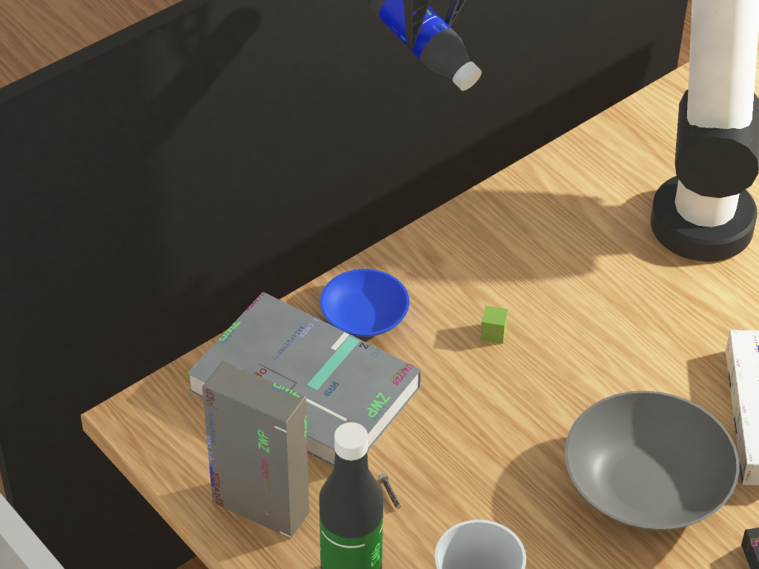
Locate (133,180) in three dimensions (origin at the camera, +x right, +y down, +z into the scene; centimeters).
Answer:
(-28.0, -11.9, 220.7)

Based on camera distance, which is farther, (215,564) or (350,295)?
(350,295)

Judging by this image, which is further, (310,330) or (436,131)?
(436,131)

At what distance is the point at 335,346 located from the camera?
2079 millimetres

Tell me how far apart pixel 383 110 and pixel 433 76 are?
8.2 cm

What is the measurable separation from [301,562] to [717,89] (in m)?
0.662

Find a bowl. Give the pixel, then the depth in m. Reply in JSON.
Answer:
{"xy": [365, 302], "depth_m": 2.157}

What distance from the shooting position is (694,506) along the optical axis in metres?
1.963

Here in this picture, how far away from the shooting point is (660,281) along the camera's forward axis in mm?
2189

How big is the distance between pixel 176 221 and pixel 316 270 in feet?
0.997

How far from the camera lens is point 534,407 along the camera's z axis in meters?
2.062

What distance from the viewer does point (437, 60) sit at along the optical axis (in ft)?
6.813

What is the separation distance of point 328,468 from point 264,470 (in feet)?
0.449

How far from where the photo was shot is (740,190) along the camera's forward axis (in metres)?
2.130

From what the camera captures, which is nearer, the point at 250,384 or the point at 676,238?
the point at 250,384

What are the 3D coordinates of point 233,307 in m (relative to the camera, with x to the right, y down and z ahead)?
(-0.187, 0.029, 2.482)

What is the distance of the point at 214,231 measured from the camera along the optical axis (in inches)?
92.98

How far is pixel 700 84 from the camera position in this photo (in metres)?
2.058
